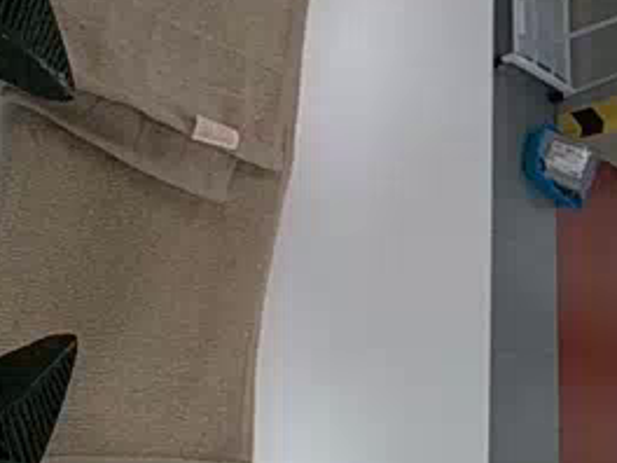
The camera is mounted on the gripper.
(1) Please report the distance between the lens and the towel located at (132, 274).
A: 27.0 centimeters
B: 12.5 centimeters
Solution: A: 27.0 centimeters
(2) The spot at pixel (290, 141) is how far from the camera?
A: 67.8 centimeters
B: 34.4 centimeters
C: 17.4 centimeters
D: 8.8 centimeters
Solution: B: 34.4 centimeters
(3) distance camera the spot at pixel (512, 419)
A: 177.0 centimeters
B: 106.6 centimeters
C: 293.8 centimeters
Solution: A: 177.0 centimeters
